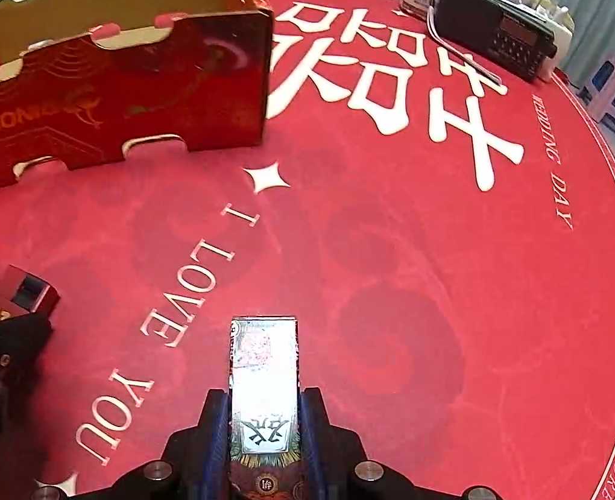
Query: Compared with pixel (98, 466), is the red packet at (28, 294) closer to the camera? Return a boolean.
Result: False
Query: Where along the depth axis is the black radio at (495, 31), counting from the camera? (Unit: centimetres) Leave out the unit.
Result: 38.6
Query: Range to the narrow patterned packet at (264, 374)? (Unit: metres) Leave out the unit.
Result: 0.118
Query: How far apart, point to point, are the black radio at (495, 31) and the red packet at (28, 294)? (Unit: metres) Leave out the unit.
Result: 0.553
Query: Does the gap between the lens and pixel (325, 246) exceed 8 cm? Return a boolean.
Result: True
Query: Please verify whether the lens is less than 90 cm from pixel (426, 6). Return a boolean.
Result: True
